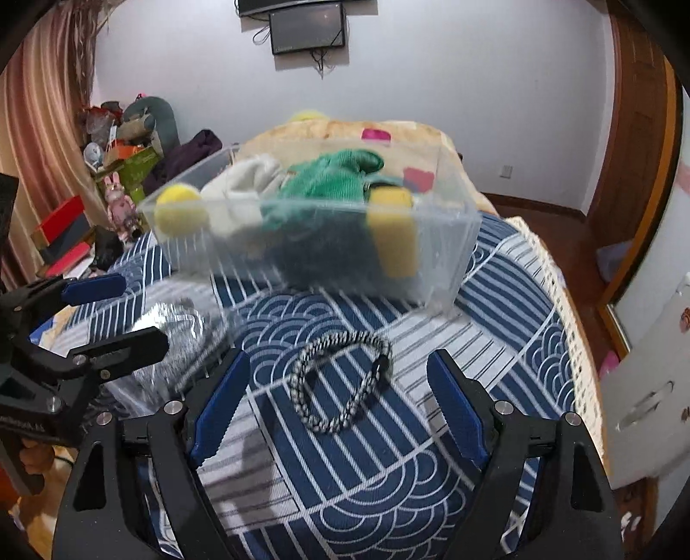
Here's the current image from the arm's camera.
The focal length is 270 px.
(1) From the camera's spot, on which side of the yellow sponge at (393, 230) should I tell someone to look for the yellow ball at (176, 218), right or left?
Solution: left
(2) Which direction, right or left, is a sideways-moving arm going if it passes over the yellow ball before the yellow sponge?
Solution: right
